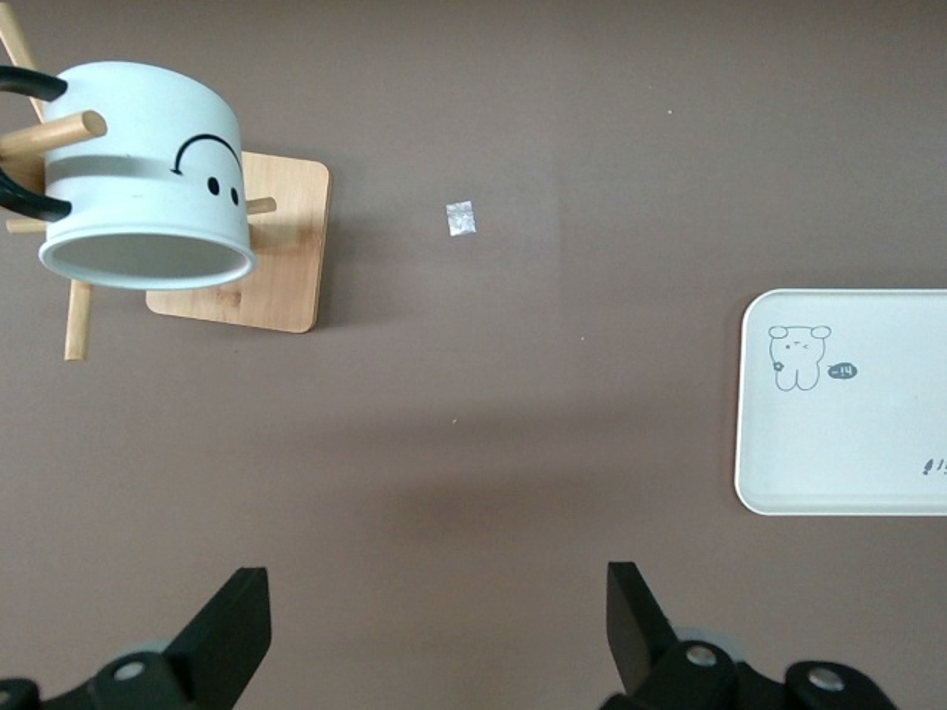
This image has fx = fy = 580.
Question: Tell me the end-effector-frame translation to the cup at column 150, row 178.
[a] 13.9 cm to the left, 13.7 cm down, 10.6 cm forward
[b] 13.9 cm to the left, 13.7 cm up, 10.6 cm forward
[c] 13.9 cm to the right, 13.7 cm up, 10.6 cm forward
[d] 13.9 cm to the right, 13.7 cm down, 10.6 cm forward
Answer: [b] 13.9 cm to the left, 13.7 cm up, 10.6 cm forward

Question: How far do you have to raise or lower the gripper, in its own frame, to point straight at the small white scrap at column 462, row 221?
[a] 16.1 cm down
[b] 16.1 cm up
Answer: [b] 16.1 cm up

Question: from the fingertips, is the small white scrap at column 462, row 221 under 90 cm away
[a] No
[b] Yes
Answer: [b] Yes

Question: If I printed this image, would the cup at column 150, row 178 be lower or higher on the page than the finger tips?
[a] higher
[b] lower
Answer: [a] higher

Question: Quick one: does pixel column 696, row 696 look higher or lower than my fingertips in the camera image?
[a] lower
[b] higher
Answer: [a] lower

